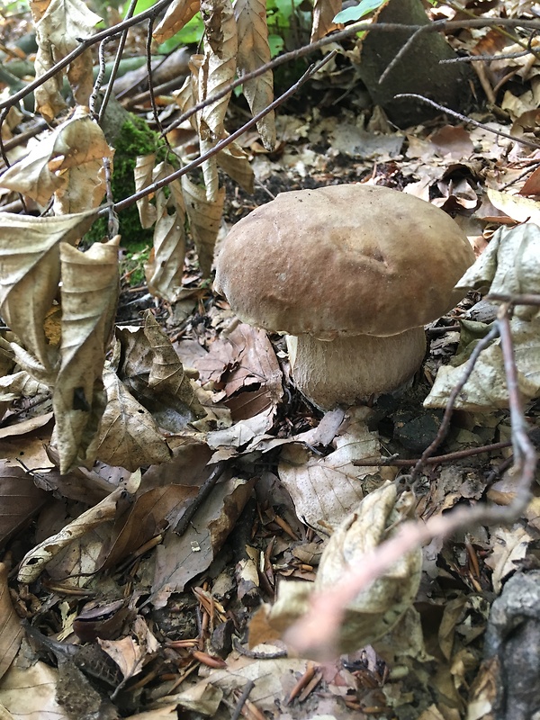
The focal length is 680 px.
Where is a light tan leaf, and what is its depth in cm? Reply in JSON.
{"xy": [84, 349], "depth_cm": 23.6}
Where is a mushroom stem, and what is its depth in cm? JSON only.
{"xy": [354, 365], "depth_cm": 30.5}
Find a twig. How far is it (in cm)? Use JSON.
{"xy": [420, 534], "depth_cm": 16.8}
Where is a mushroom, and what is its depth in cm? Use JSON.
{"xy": [345, 283], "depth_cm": 26.2}
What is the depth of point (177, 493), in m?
0.298
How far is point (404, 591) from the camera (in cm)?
19.8
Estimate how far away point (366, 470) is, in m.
0.280
